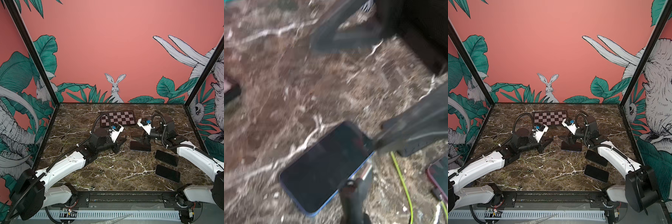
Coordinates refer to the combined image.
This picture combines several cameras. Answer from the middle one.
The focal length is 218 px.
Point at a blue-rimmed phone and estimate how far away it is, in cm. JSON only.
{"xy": [326, 165], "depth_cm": 32.3}
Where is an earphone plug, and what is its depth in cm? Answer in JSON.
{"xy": [357, 189], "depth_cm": 7.8}
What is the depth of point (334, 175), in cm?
31.7
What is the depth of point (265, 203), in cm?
27.4
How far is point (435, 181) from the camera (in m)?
0.35
